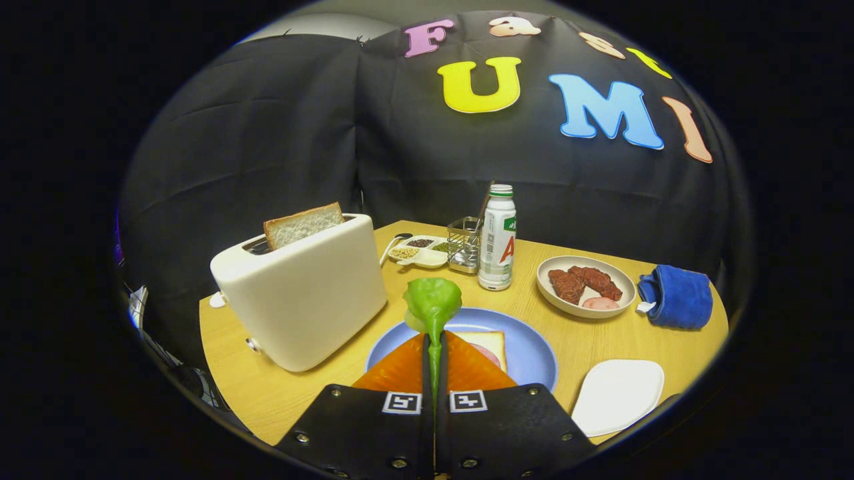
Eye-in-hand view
The width across the white bottle seen at (497,241) works out to 5.8 cm.
The camera's distance to the cream toaster seen at (303,294) comes out to 18.3 cm.
The white bottle seen at (497,241) sits 33.4 cm from the camera.
The camera's distance to the blue plate seen at (530,351) comes out to 21.0 cm.
